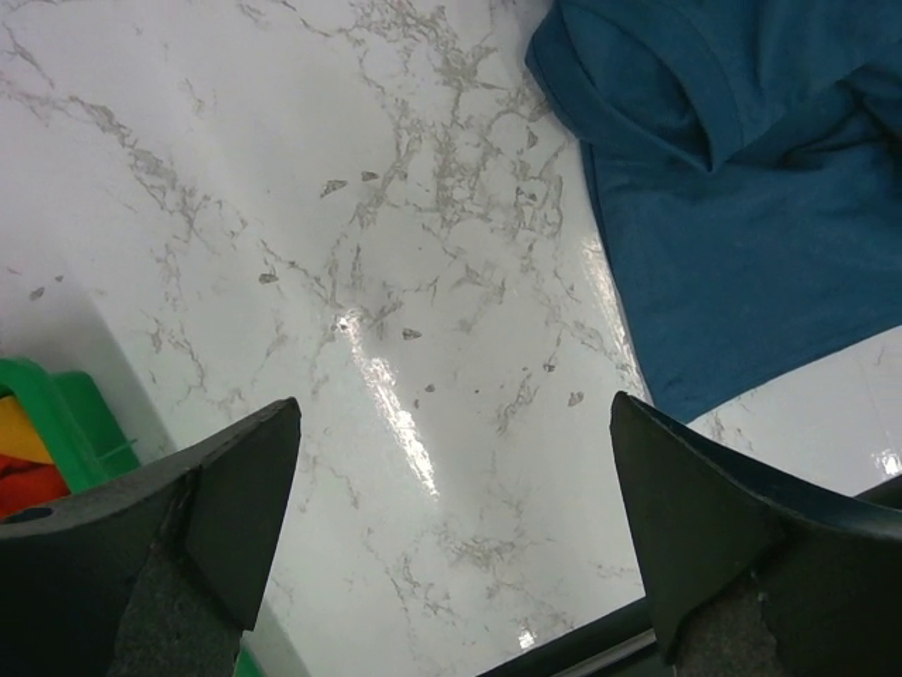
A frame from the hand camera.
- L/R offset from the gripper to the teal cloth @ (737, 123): right by 14.3 centimeters
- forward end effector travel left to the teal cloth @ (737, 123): 18.0 centimeters
